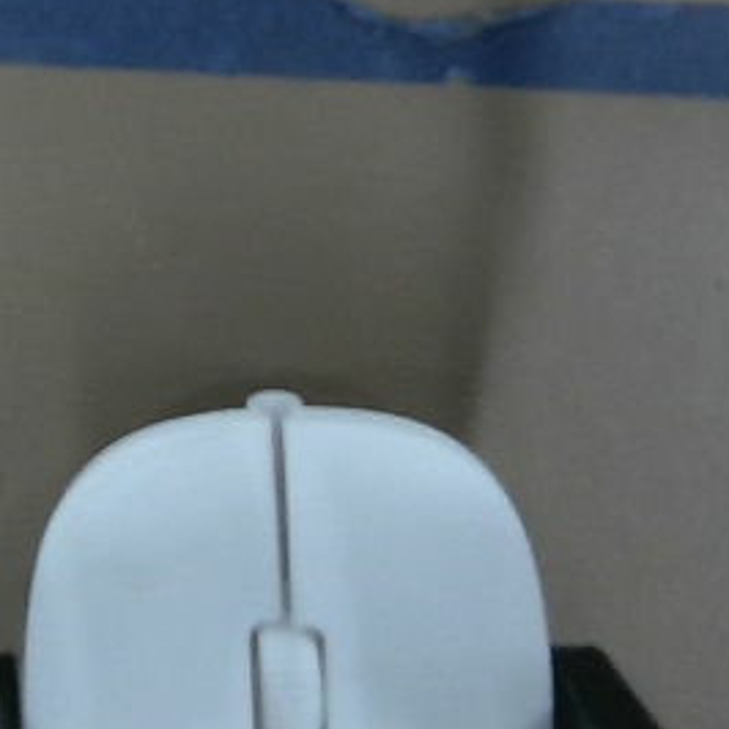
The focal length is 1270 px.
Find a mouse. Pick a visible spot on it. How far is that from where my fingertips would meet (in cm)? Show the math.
Where the fingertips would meet: pixel (274, 711), depth ≈ 16.0 cm
Mouse: pixel (289, 661), depth ≈ 13.4 cm
Ahead = object depth - fingertip depth = 13.4 - 16.0 = -2.6 cm
Right of the fingertips ≈ 0.0 cm
Down from the fingertips ≈ -1.5 cm
Distance = √(ahead² + right² + down²) = √((-2.6)² + 0.0² + (-1.5)²) = 3.0 cm
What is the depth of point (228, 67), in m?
0.136
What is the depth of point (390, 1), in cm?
13.4
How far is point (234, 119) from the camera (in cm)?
13.7
